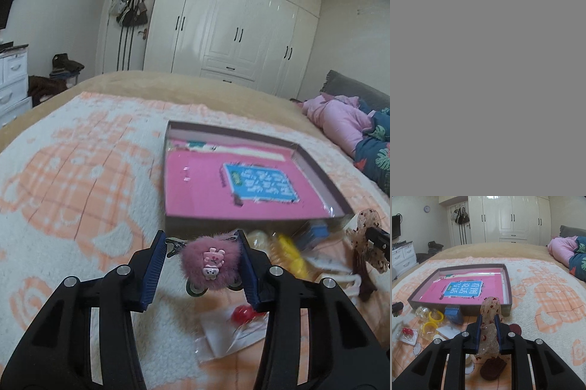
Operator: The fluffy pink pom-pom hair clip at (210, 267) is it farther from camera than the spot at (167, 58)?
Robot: no
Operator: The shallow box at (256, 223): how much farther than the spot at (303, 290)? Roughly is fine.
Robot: 120 millimeters
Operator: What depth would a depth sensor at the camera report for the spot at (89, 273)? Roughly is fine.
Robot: 135 millimeters
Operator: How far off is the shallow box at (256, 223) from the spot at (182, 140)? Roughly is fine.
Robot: 229 millimeters
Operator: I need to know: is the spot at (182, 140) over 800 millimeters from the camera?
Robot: no
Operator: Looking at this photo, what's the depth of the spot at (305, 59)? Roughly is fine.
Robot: 1872 millimeters
